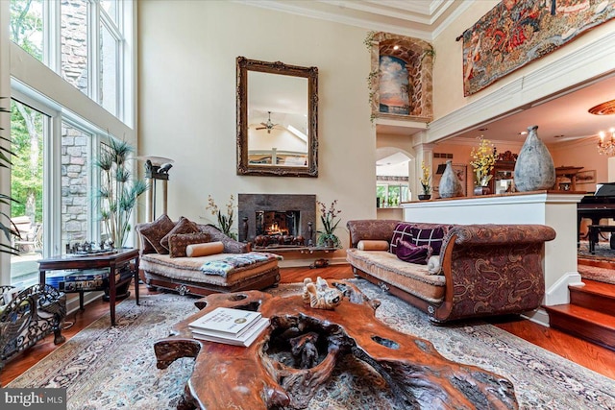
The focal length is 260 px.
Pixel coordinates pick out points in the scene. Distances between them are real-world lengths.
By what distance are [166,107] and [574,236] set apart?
18.4ft

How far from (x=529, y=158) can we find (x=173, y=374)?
331 cm

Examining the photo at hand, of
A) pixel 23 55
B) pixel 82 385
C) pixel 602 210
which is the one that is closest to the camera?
pixel 82 385

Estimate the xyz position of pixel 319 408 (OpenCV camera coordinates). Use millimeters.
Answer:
(60, 1021, 1318)

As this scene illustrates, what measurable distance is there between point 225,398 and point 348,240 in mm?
4423

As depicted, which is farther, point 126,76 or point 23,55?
point 126,76

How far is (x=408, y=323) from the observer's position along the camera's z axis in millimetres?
2314

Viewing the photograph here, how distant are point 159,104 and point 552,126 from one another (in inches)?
298

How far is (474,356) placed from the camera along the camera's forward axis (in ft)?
5.83

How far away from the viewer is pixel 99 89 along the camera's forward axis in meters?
3.49

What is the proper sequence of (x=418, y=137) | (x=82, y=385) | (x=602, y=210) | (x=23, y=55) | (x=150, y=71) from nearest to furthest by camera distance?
(x=82, y=385) → (x=23, y=55) → (x=602, y=210) → (x=150, y=71) → (x=418, y=137)

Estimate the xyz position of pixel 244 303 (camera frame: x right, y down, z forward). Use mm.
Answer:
(-433, 681, 1811)

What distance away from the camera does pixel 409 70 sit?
19.7ft

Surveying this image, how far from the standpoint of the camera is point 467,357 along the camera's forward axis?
5.78 feet

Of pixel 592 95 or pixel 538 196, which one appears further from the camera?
pixel 592 95

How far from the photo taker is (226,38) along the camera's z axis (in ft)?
15.4

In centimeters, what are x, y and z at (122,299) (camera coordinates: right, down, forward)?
(-212, 108, 301)

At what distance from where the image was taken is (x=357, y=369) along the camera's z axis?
63.5 inches

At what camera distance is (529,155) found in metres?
2.43

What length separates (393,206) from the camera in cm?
593

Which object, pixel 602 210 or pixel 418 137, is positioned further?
pixel 418 137

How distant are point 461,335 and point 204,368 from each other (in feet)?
6.51

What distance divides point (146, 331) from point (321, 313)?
1579mm
